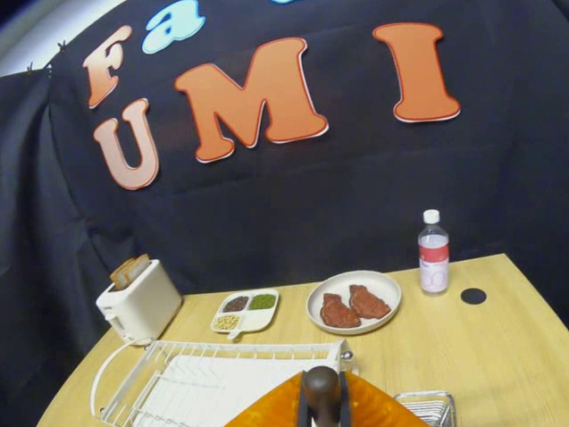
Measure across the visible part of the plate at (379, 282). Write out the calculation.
True size ≈ 19.3 cm
Edges: (307, 302), (399, 302)
Size in the image = 399 − 307 = 92 px
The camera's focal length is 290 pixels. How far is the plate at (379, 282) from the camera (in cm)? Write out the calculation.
Distance from the camera = focal length × true size ÷ size in the image = 290 × 19.3 ÷ 92 = 60.8 cm
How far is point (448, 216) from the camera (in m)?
0.648
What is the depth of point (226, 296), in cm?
73.6
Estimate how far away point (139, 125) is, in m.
0.630
